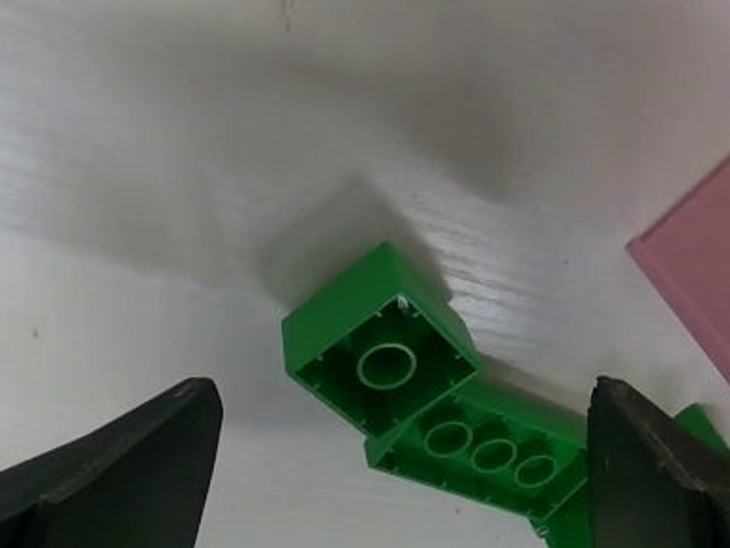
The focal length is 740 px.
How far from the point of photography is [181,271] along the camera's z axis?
0.539 feet

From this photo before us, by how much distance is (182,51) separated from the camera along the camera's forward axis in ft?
0.457

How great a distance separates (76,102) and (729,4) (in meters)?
0.130

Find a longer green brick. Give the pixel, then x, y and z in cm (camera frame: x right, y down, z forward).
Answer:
(485, 456), at (3.4, 5.1, 20.2)

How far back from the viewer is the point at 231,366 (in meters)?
0.181

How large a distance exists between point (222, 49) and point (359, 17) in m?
0.026

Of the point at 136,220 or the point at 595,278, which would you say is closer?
the point at 136,220

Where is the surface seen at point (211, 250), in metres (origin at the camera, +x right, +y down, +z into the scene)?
(-0.033, -0.005, 0.162)

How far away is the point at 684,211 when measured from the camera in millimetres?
171

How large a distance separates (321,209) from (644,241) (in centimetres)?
7.8

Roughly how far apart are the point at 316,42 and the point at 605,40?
58 millimetres

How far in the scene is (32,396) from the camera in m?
0.177

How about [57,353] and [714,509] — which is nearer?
[714,509]

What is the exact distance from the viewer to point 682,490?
0.272 feet

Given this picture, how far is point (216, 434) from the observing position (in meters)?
0.142

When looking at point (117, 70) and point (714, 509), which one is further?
point (117, 70)

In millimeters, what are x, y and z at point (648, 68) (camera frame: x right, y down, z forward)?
(59, -43, 153)

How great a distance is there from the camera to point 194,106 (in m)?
0.145

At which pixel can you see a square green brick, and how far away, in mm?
[383, 363], 165 mm
